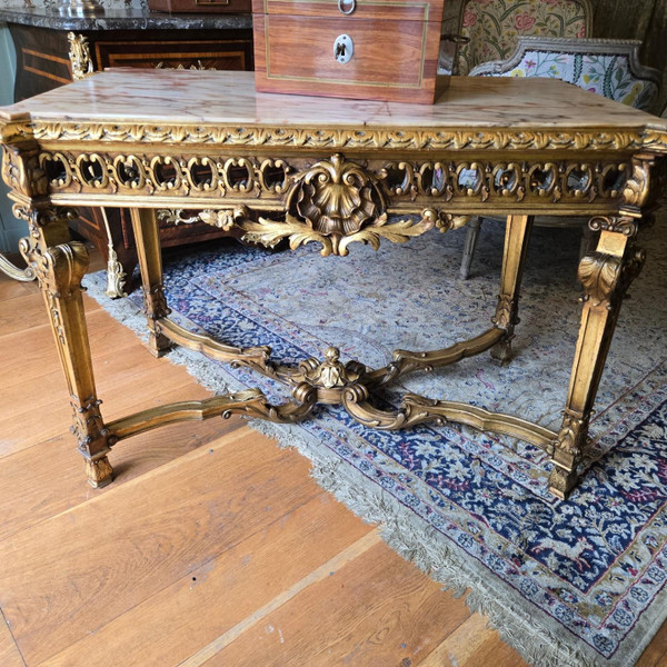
### Of the gilt carved frieze at (341, 138) and the cabriole table leg at (594, 338), which lies nearer to the camera?
the gilt carved frieze

### Of the surface at (159, 465) and the surface at (75, 142), which lies nearer to the camera?
the surface at (75, 142)

### Report the depth value at the surface at (55, 457).
about 214 cm

### What is the depth value of the surface at (31, 521)?
about 195 cm

### Checking: how far is the gilt carved frieze at (341, 138) from the cabriole table leg at (594, 338)?
about 70 cm

